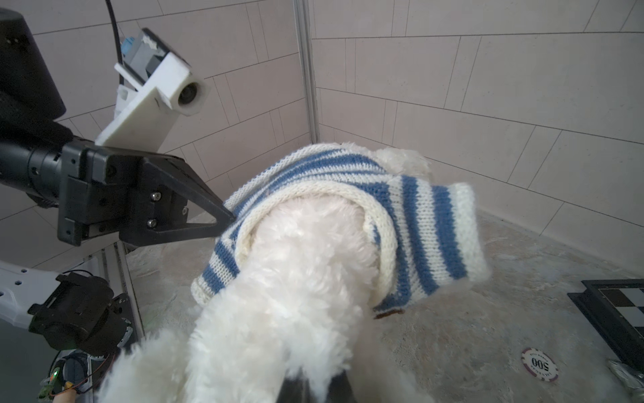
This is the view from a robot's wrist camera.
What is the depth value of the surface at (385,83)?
24.1 inches.
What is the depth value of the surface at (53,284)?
12.8 inches.
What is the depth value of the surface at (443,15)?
18.0 inches.
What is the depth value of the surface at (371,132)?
28.7 inches.
